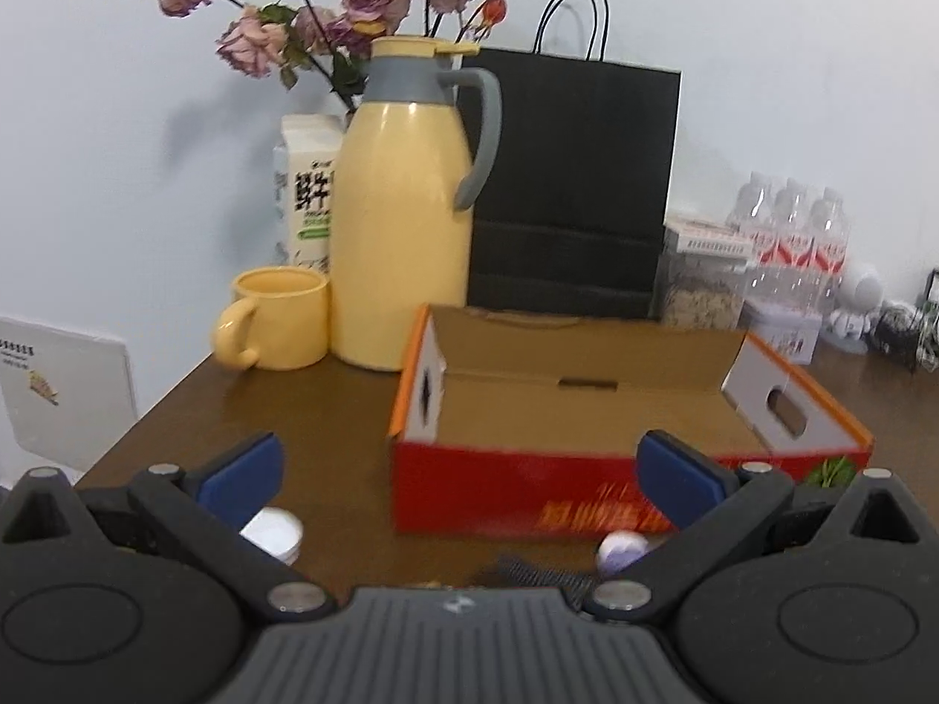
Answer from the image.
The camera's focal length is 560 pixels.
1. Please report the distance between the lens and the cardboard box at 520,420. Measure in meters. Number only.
0.457
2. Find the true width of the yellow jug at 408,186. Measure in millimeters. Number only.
130
